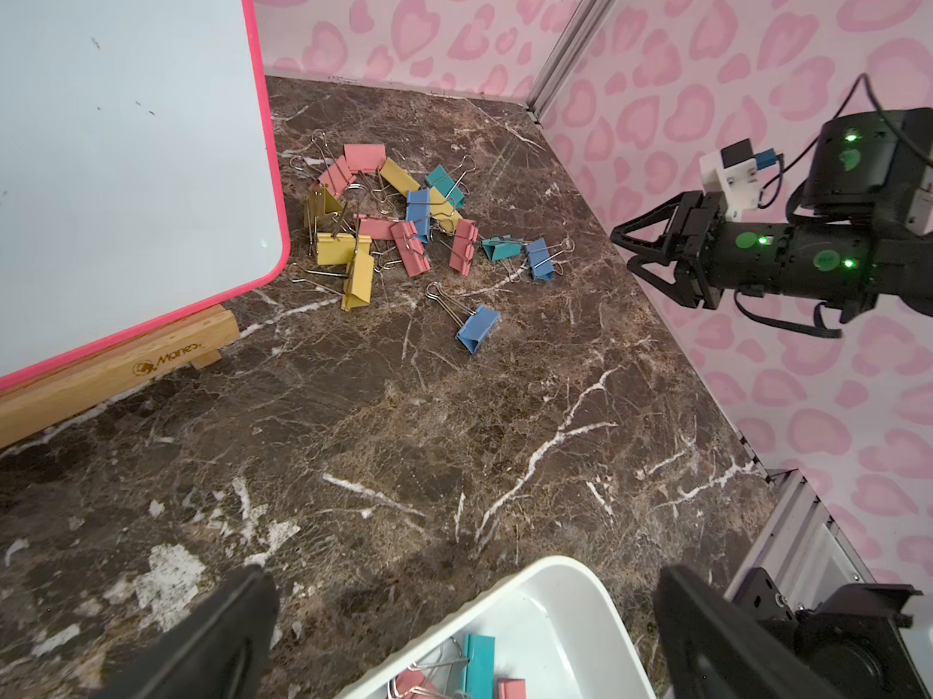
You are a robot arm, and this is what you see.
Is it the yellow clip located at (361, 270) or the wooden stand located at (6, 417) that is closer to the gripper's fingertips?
the wooden stand

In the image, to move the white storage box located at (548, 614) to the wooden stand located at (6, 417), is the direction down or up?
up

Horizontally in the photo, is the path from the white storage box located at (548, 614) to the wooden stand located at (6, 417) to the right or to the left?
left

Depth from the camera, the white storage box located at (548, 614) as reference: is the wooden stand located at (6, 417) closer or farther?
closer

